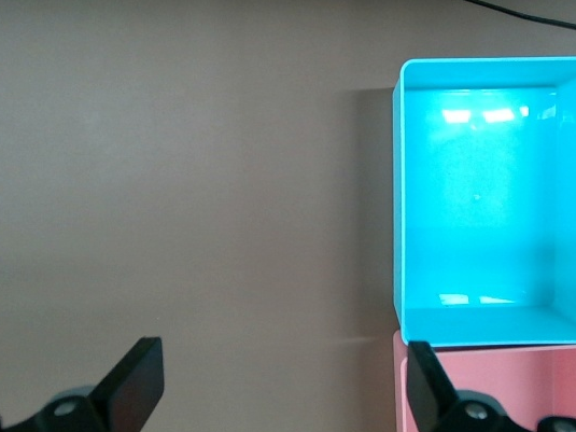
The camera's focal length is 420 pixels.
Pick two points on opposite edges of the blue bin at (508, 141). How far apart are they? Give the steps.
Actual size ≈ 31.9 cm
Opposite edges: (506, 58), (508, 344)
Size in pixels = √((508 − 506)² + (344 − 58)²) = 286 px
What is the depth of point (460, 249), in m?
0.564
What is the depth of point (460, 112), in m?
0.552
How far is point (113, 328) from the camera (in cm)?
57.4
